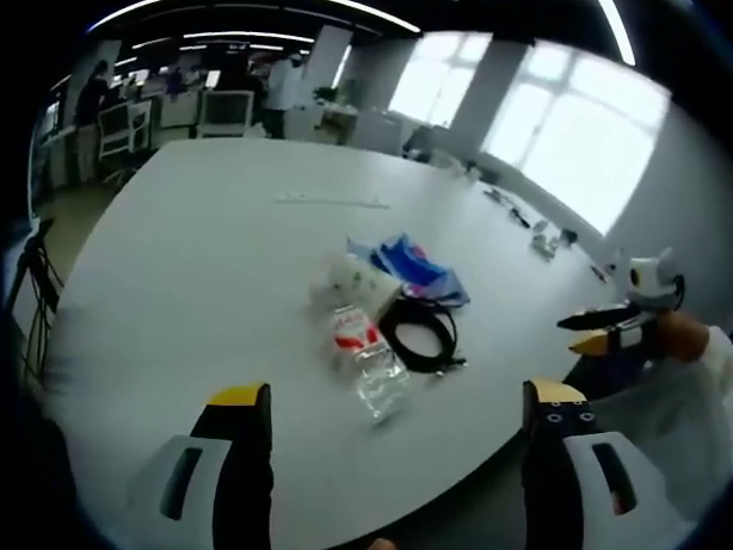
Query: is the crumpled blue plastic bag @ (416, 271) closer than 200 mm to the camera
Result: no
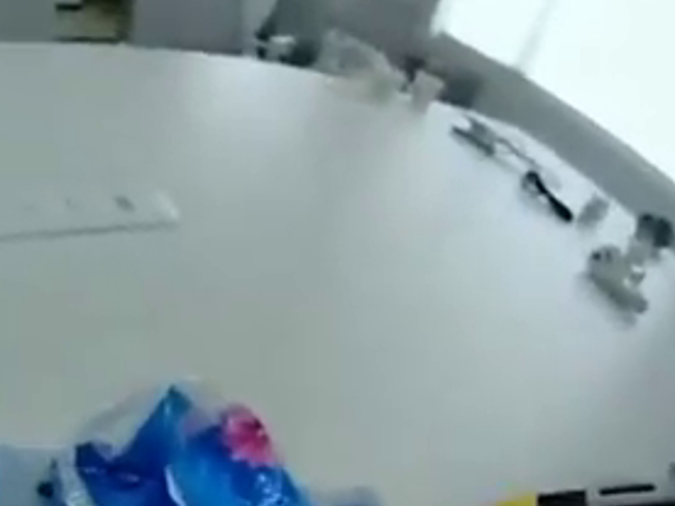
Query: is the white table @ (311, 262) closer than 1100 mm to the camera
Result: yes
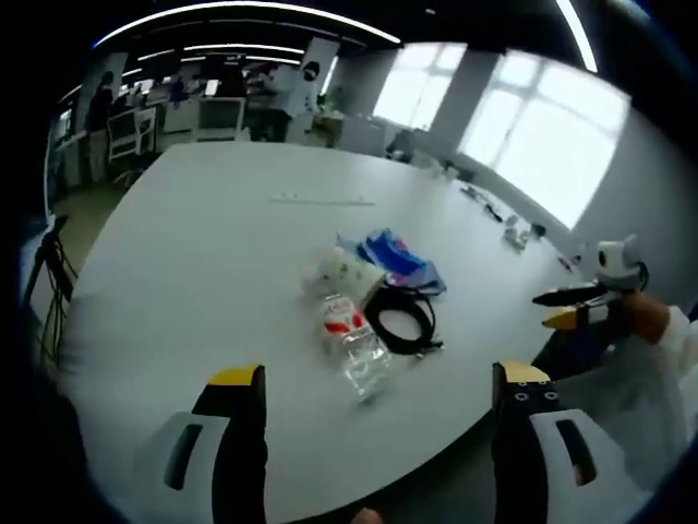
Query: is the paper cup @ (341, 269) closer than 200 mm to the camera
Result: no
